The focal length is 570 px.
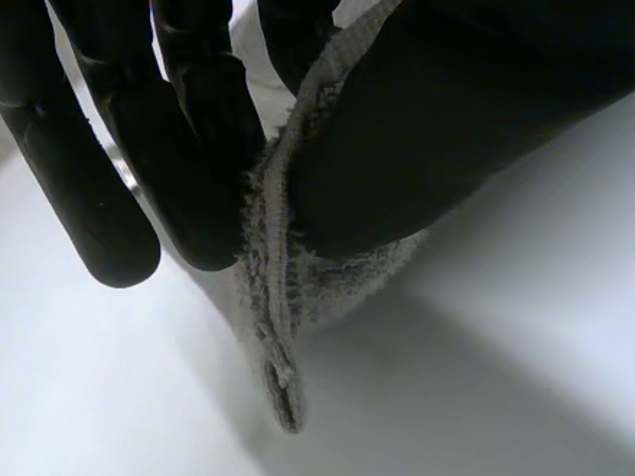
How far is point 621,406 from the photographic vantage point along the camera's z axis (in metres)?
0.158

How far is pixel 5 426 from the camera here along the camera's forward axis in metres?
0.307

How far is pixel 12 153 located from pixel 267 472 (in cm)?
56.8

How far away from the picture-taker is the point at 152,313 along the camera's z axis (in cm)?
29.5

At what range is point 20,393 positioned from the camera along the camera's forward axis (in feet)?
1.049

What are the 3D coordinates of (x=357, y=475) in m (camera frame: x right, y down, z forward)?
(0.013, 0.077, 0.181)

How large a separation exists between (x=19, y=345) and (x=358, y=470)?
0.273 meters

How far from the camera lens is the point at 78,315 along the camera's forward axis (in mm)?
338

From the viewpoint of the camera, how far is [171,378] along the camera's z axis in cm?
25.4

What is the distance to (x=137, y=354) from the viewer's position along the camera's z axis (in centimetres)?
27.9

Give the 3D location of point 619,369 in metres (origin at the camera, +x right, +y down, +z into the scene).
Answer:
(0.085, 0.038, 0.164)

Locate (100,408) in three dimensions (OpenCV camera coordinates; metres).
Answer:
(-0.108, 0.085, 0.268)

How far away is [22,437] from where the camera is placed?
290mm

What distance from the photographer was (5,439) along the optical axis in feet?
0.980

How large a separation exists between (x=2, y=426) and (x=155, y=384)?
12.6 centimetres

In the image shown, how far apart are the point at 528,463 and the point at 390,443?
0.139ft
